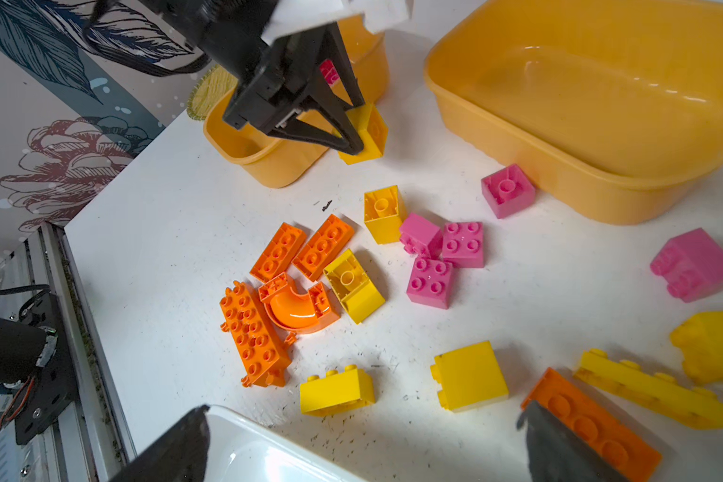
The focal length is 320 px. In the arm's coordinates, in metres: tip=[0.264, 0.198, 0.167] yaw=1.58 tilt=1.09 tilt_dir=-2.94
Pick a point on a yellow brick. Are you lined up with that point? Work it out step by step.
Yellow brick: pixel (465, 370)
Where the gripper would land if lowered straight down: (445, 444)
Error right in the image: about 0.023 m
Error up in the image: about 0.037 m
Image right, in the arm's axes = (cos(yaw), sin(yaw)) = (cos(1.58), sin(1.58)) = (-0.009, 1.000)
Image up, in the arm's axes = (-sin(yaw), cos(yaw)) = (-1.000, -0.009)
Move = error right * image right + error up * image up = 0.023 * (-0.009, 1.000) + 0.037 * (-1.000, -0.009) = (-0.037, 0.023) m
Target = tip + move = (0.264, 0.198) + (-0.037, 0.023) = (0.227, 0.221) m
Length of the move = sqrt((-0.037)^2 + 0.023^2) = 0.044 m
Lined up (within 0.02 m)? 0.044 >= 0.02, so no
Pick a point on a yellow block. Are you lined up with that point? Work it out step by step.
Yellow block: pixel (714, 346)
Where the gripper would land if lowered straight down: (445, 444)
Error right in the image: about 0.154 m
Error up in the image: about 0.037 m
Image right, in the arm's axes = (cos(yaw), sin(yaw)) = (cos(1.58), sin(1.58)) = (-0.009, 1.000)
Image up, in the arm's axes = (-sin(yaw), cos(yaw)) = (-1.000, -0.009)
Move = error right * image right + error up * image up = 0.154 * (-0.009, 1.000) + 0.037 * (-1.000, -0.009) = (-0.038, 0.154) m
Target = tip + move = (0.264, 0.198) + (-0.038, 0.154) = (0.226, 0.352) m
Length of the move = sqrt((-0.038)^2 + 0.154^2) = 0.159 m
Lined up (within 0.02 m)? 0.159 >= 0.02, so no
